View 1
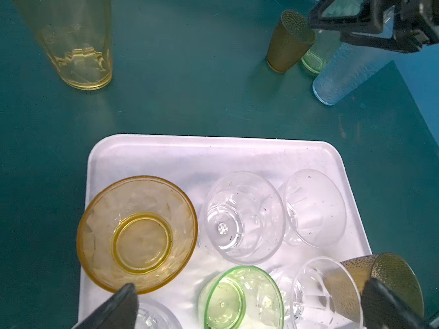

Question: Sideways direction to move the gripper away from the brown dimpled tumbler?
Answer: Left

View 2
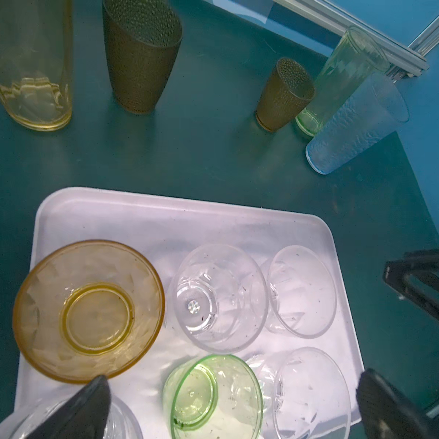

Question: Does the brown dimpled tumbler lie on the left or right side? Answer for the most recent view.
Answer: Left

